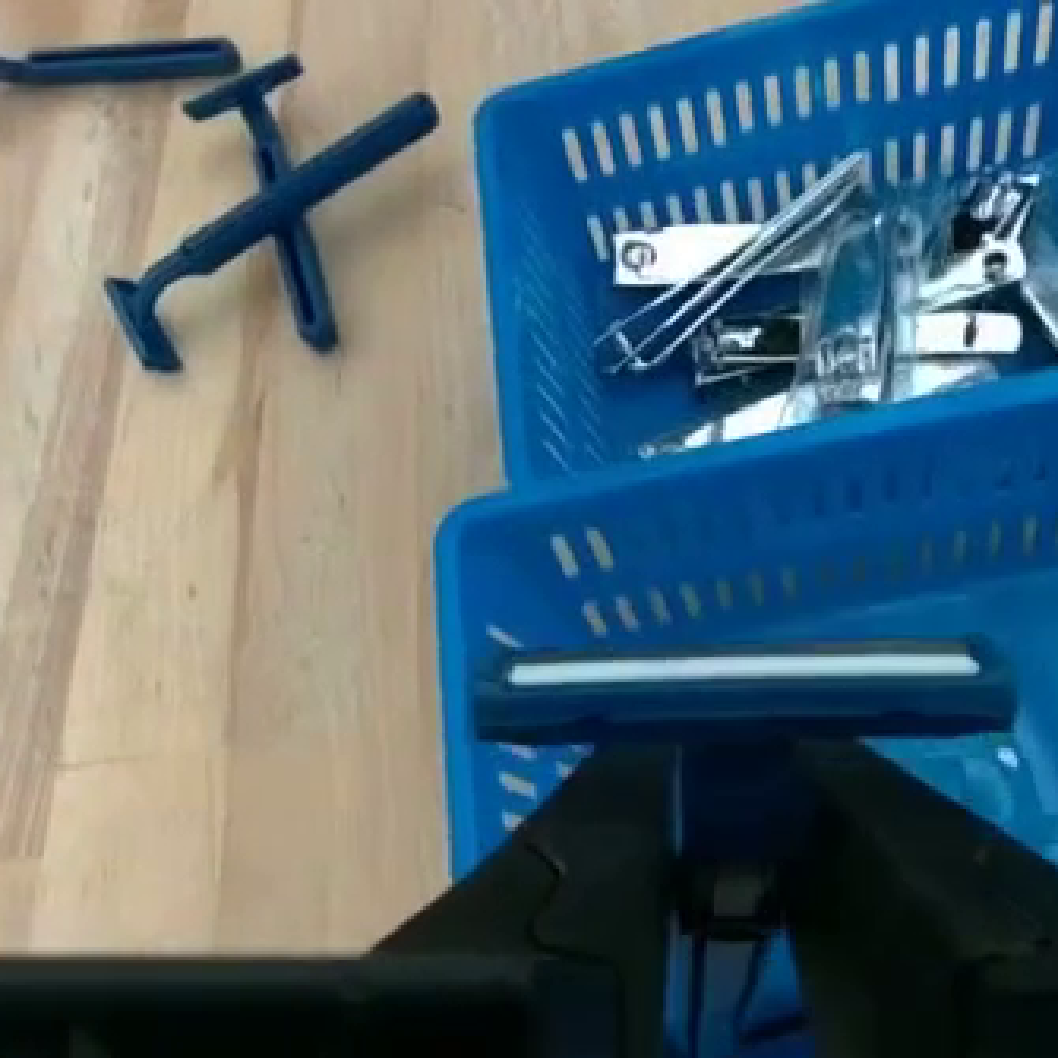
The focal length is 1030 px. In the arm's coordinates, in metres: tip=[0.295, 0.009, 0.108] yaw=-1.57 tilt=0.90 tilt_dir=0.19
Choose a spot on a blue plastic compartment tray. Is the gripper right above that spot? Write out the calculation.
Blue plastic compartment tray: at (686, 131)
Going straight down, the gripper lands at: (715, 747)
Error right in the image ≈ -0.007 m
Error up in the image ≈ 0.174 m
Image right, in the arm's axes = (cos(yaw), sin(yaw)) = (cos(-1.57), sin(-1.57)) = (0.001, -1.000)
Image up, in the arm's axes = (-sin(yaw), cos(yaw)) = (1.000, 0.001)
Move = error right * image right + error up * image up = -0.007 * (0.001, -1.000) + 0.174 * (1.000, 0.001) = (0.174, 0.007) m
Target = tip + move = (0.295, 0.009) + (0.174, 0.007) = (0.469, 0.016) m
Distance to move = sqrt(0.174^2 + 0.007^2) = 0.174 m
Lined up (within 0.02 m)? 0.174 >= 0.02, so no
